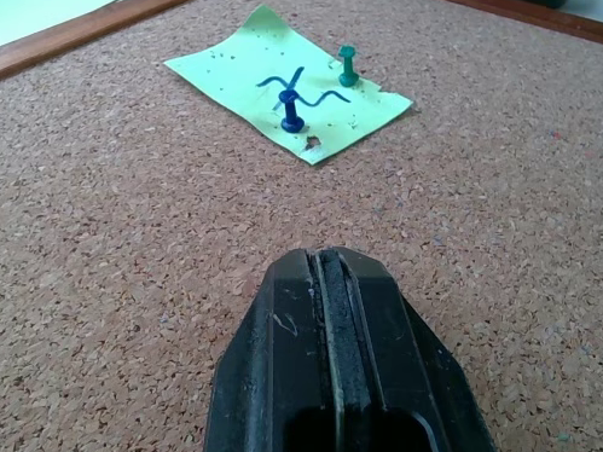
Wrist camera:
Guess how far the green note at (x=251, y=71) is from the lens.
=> 0.179 meters
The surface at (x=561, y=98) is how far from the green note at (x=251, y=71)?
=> 0.114 meters
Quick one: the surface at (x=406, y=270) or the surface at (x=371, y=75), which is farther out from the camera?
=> The surface at (x=371, y=75)
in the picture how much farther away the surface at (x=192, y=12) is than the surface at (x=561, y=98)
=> 0.037 meters
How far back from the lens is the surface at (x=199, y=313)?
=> 0.105 meters
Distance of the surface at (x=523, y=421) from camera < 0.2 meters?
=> Yep
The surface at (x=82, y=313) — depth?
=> 0.103 meters
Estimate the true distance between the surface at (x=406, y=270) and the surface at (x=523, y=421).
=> 0.040 meters
